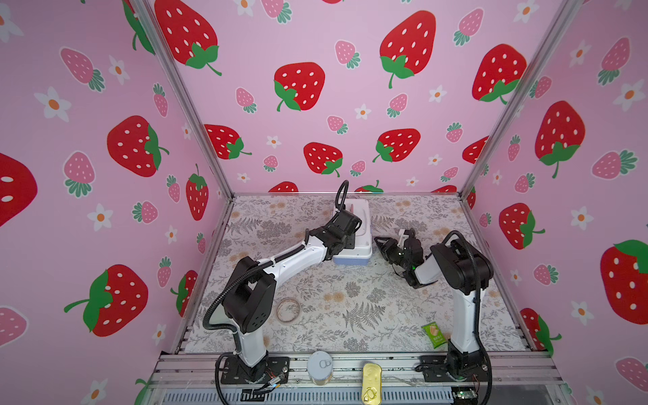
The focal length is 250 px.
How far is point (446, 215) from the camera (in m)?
1.161
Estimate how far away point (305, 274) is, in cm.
96.5
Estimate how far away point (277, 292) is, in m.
0.922
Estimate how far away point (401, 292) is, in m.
0.918
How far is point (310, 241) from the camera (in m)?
0.613
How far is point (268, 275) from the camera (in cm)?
48.7
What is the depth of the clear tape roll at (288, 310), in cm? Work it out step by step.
Real span ≈ 8.3 cm
Edge pixels: (288, 297), (288, 322)
Span in the image = 322 - 297 = 25 px
Distance = focal length * real span / span in the image = 250 * 8.3 / 25 = 83.0 cm
